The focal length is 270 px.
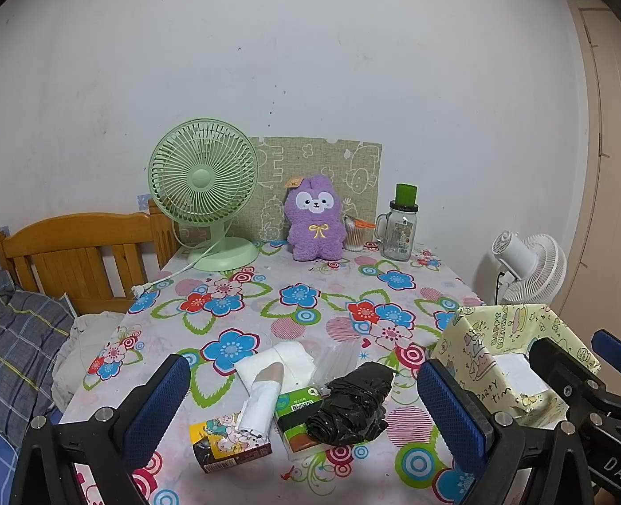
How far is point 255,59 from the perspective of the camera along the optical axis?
0.577m

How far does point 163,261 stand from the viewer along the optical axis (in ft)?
2.314

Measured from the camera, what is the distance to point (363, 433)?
0.653 feet

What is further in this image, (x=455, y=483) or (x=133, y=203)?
(x=133, y=203)

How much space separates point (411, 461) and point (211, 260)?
54.6 cm

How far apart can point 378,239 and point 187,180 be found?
50.6cm

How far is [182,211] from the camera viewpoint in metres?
0.490

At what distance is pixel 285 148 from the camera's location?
68.5 centimetres

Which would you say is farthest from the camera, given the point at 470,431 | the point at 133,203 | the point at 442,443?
the point at 133,203

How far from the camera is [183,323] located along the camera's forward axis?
404 millimetres

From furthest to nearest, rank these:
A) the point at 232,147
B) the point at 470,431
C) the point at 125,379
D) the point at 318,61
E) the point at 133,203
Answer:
the point at 133,203 > the point at 318,61 > the point at 232,147 > the point at 125,379 > the point at 470,431

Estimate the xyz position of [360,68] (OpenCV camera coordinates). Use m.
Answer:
(0.139, -0.505, 0.613)

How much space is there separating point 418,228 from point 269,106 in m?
0.559

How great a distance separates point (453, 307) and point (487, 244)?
0.543 metres

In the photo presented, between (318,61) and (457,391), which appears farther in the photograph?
(318,61)

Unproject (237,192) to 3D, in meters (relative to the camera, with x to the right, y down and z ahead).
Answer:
(-0.141, -0.118, 0.511)

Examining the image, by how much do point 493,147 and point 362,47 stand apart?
0.523m

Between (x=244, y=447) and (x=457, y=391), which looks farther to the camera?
(x=244, y=447)

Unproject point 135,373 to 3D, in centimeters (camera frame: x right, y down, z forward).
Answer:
(-24.0, 16.0, 29.1)

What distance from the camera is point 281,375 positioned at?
273 millimetres

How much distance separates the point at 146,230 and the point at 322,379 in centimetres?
63.8

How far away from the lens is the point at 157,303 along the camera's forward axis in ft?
1.479

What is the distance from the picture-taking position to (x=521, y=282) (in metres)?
0.694
